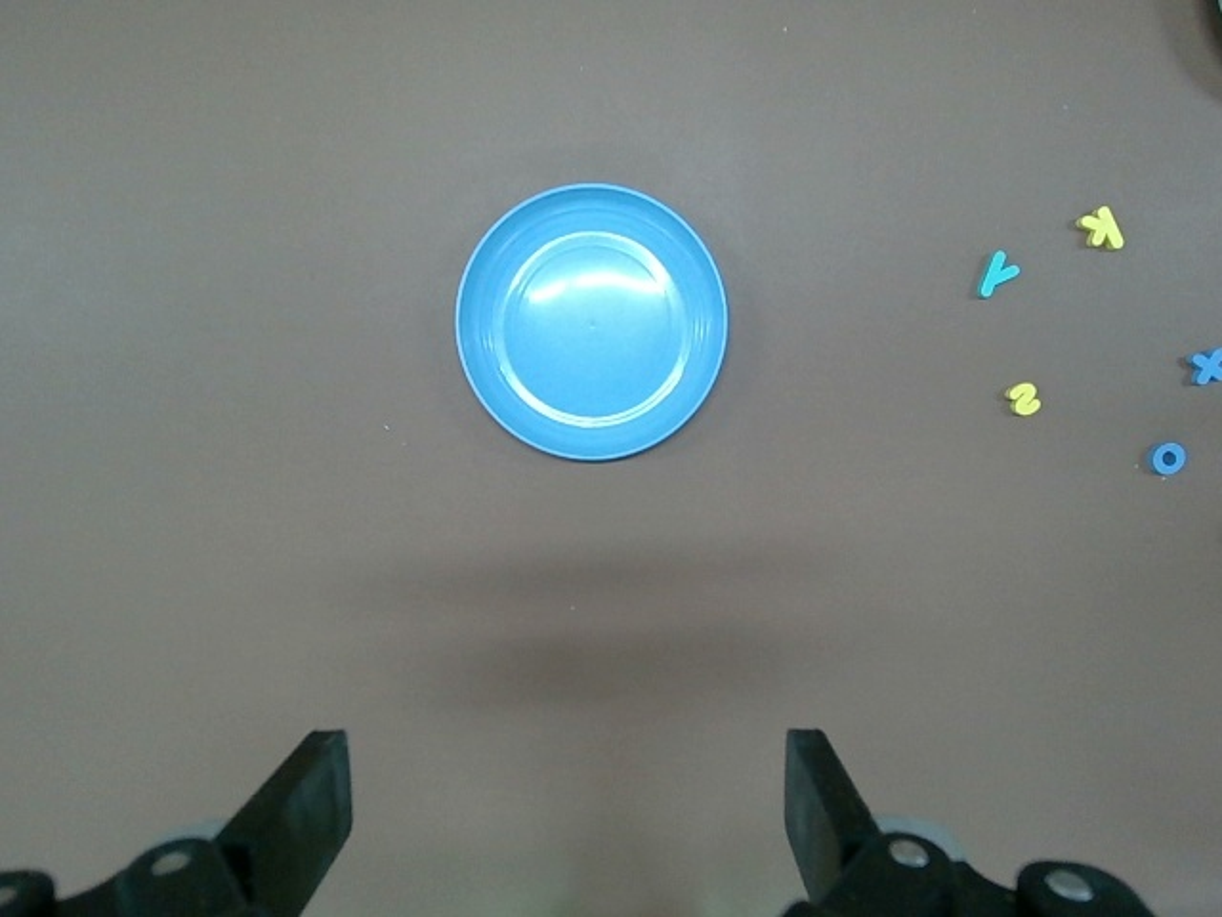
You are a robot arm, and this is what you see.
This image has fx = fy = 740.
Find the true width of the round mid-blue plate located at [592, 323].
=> 19.7 centimetres
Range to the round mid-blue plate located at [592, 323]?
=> 55.3 centimetres
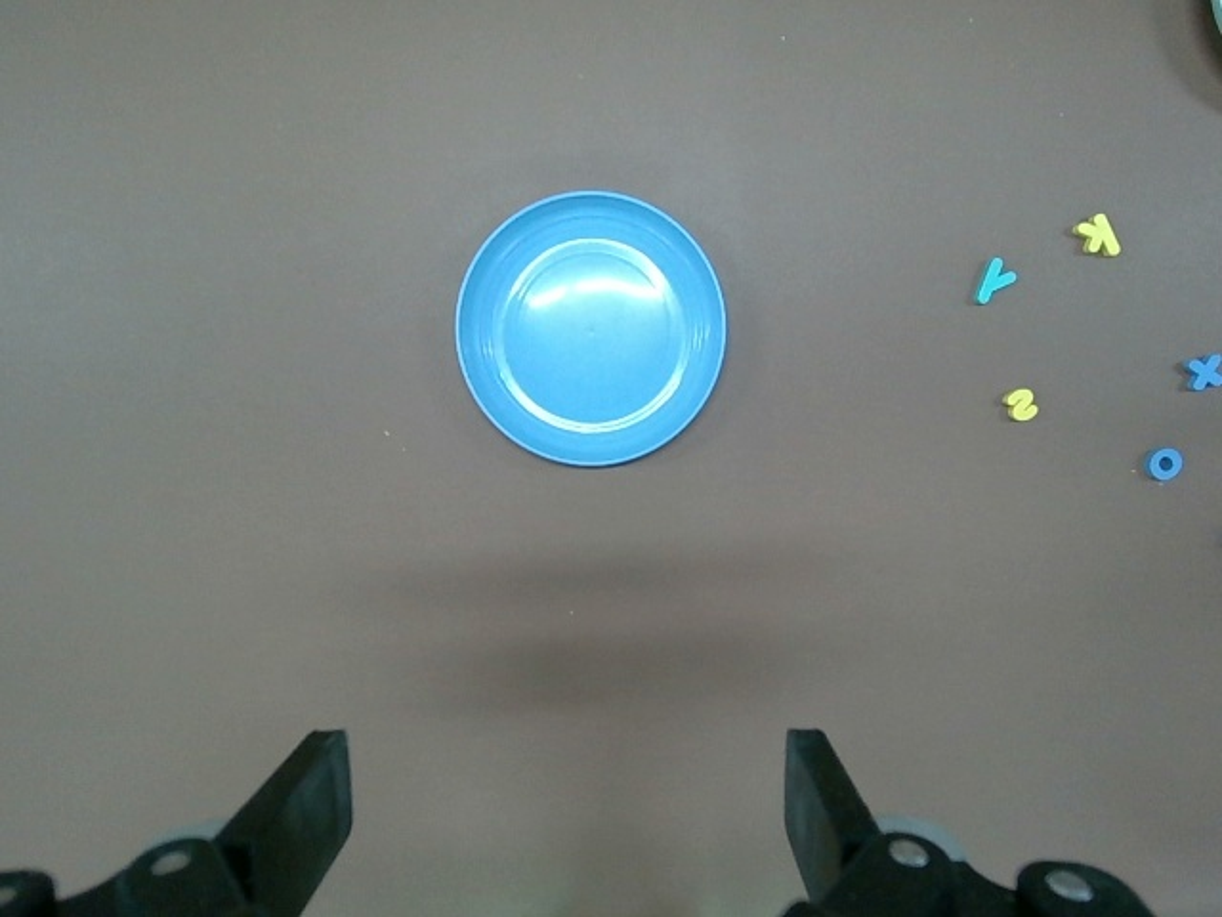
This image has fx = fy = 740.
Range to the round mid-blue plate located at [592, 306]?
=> 55.4 centimetres
